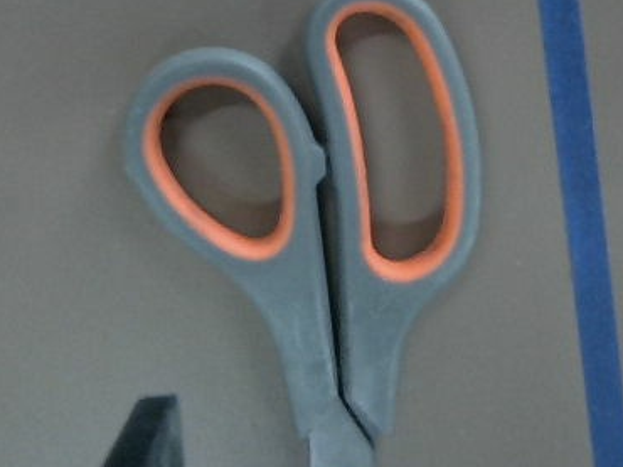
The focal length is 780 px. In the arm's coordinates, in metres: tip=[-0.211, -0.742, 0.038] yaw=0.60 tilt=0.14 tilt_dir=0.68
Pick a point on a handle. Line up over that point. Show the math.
Handle: pixel (384, 290)
Spot straight below the gripper: (382, 368)
Error right in the image ≈ 0.000 m
Error up in the image ≈ 0.019 m
Image right, in the arm's axes = (cos(yaw), sin(yaw)) = (cos(0.60), sin(0.60)) = (0.825, 0.565)
Image up, in the arm's axes = (-sin(yaw), cos(yaw)) = (-0.565, 0.825)
Move = error right × image right + error up × image up = 0.000 × (0.825, 0.565) + 0.019 × (-0.565, 0.825) = (-0.011, 0.016) m
Target = tip + move = (-0.211, -0.742) + (-0.011, 0.016) = (-0.222, -0.726) m
Length of the move = √((-0.011)² + 0.016²) = 0.019 m
Lined up to begin with (within 0.02 m)? 0.019 < 0.02, so yes
